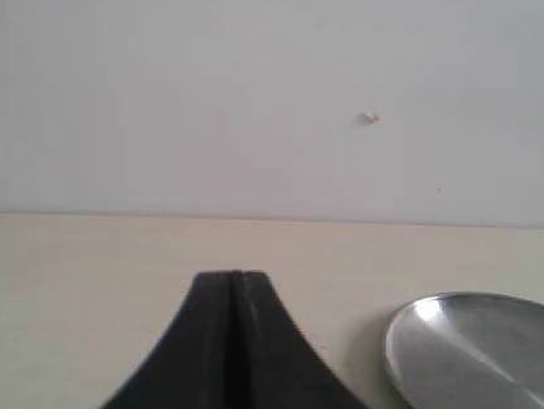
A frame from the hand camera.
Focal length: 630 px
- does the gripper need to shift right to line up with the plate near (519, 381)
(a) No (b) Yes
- b
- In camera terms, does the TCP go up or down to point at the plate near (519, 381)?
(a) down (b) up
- a
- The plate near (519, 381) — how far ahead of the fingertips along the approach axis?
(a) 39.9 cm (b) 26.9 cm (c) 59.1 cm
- b
